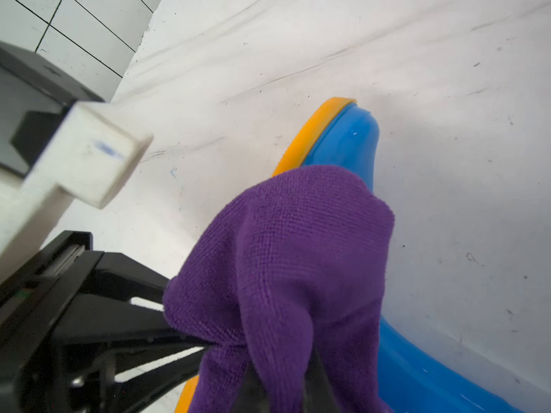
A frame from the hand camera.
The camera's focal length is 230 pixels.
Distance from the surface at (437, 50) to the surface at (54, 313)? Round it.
28 centimeters.

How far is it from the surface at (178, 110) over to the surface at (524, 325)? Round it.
39 centimeters.

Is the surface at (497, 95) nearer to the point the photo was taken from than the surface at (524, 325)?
No.

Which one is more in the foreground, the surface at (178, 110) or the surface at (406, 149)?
The surface at (406, 149).

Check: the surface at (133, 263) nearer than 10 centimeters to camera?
No.

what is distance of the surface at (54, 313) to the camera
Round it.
9 centimeters.

